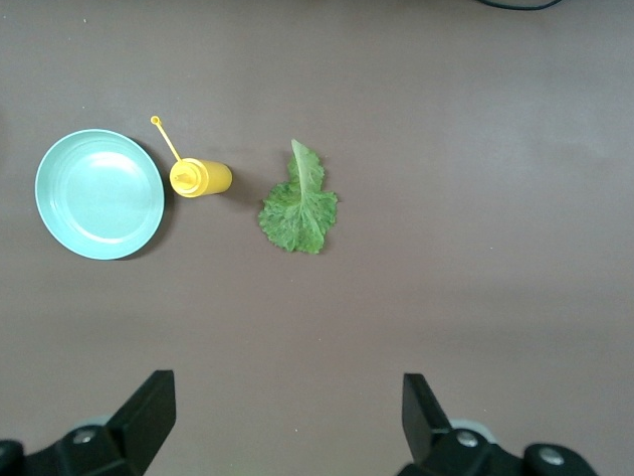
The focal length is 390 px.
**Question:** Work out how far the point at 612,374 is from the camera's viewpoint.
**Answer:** 25.5 inches

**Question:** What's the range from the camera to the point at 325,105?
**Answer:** 23.4 inches

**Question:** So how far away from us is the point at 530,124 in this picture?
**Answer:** 23.4 inches

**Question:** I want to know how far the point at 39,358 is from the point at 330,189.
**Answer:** 22.4 inches

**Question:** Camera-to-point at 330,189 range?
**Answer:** 24.1 inches

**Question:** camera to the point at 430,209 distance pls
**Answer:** 24.2 inches

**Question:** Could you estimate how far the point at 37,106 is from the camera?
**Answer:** 23.6 inches

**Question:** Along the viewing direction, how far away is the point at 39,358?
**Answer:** 25.8 inches

